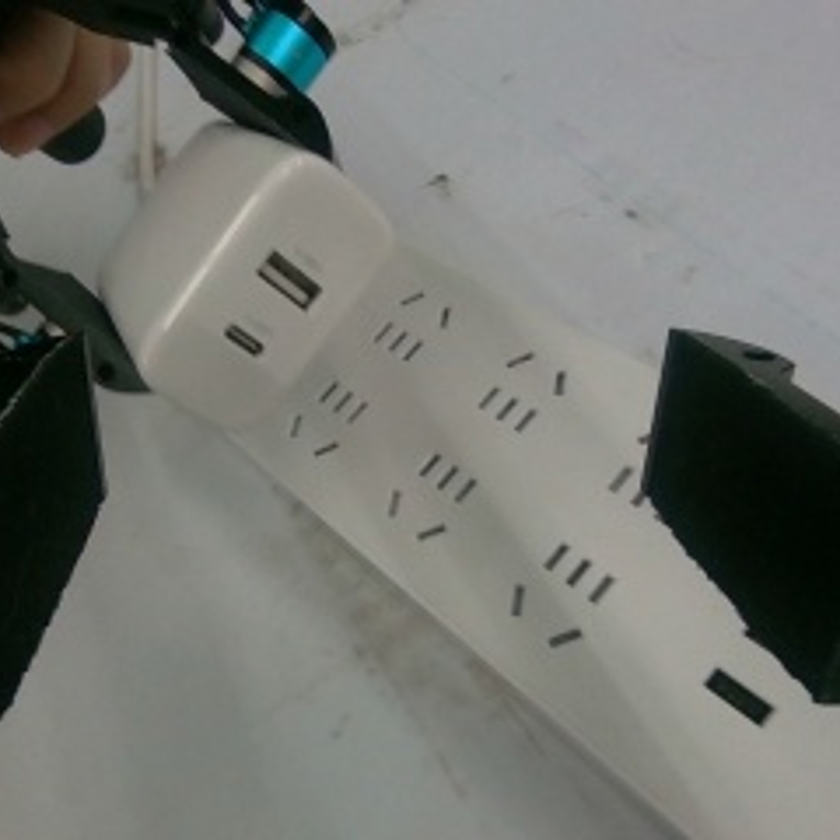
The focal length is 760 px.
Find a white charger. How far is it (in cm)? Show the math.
Pixel: (250, 253)
Endpoints: (147, 384), (319, 158)
Apparent span = √((319 - 147)² + (384 - 158)²) = 284 px
Physical span ≈ 4.6 cm
Distance = focal length · physical span / apparent span = 760 · 4.6 / 284 = 12.3 cm
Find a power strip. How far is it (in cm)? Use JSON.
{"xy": [453, 435], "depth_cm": 21.0}
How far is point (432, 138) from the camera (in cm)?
31.3
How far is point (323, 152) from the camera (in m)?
0.141
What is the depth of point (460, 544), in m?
0.194
